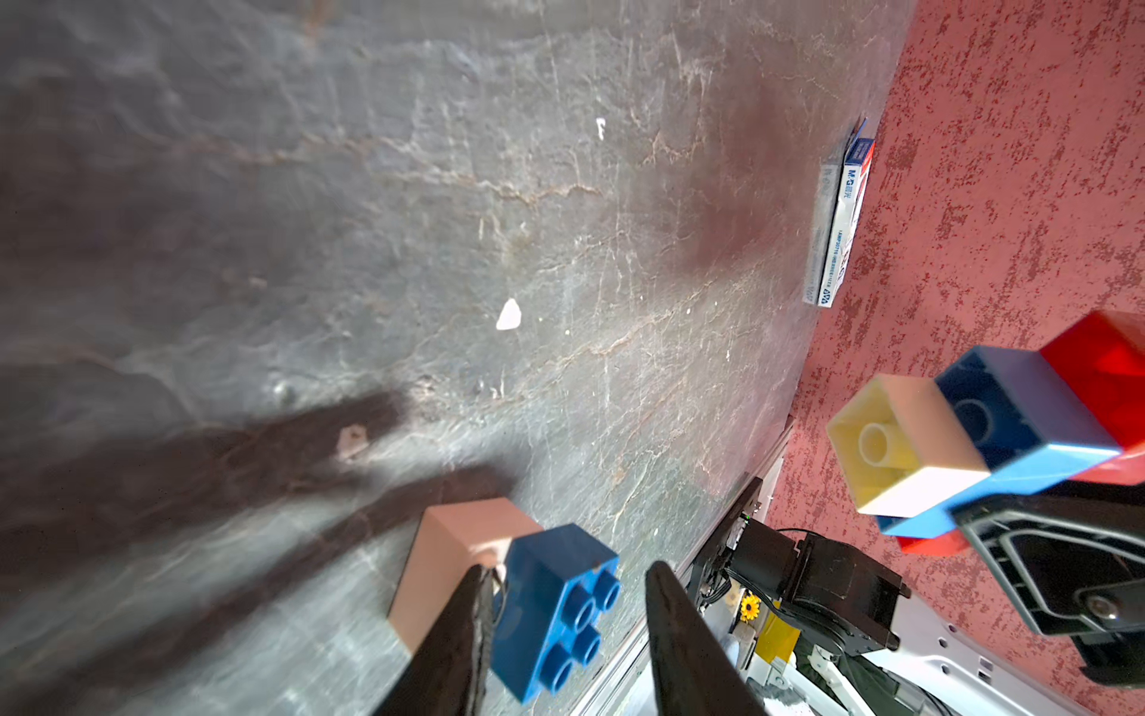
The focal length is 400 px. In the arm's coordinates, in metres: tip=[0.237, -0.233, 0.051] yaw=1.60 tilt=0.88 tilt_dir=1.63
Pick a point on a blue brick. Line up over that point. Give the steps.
Blue brick: at (558, 610)
Where the gripper would land: (499, 528)
Offset right in the image ≈ 0.000 m
Offset up in the image ≈ -0.012 m
Image right, in the arm's axes = (cos(yaw), sin(yaw)) = (cos(1.60), sin(1.60)) = (-0.029, 1.000)
Image up, in the arm's axes = (-sin(yaw), cos(yaw)) = (-1.000, -0.029)
Move = offset right × image right + offset up × image up = 0.000 × (-0.029, 1.000) + (-0.012) × (-1.000, -0.029) = (0.012, 0.000) m
Target = tip + move = (0.237, -0.233) + (0.012, 0.000) = (0.249, -0.233) m
Distance to move = √(0.012² + 0.000²) = 0.012 m
Lined up already (within 0.02 m)? 0.012 < 0.02, so yes
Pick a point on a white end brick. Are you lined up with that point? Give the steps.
White end brick: at (898, 452)
Where the gripper would land: (499, 528)
Offset right in the image ≈ 0.089 m
Offset up in the image ≈ 0.008 m
Image right, in the arm's axes = (cos(yaw), sin(yaw)) = (cos(1.60), sin(1.60)) = (-0.029, 1.000)
Image up, in the arm's axes = (-sin(yaw), cos(yaw)) = (-1.000, -0.029)
Move = offset right × image right + offset up × image up = 0.089 × (-0.029, 1.000) + 0.008 × (-1.000, -0.029) = (-0.011, 0.089) m
Target = tip + move = (0.237, -0.233) + (-0.011, 0.089) = (0.226, -0.144) m
Distance to move = √((-0.011)² + 0.089²) = 0.090 m
Lined up (within 0.02 m)? 0.090 ≥ 0.02, so no
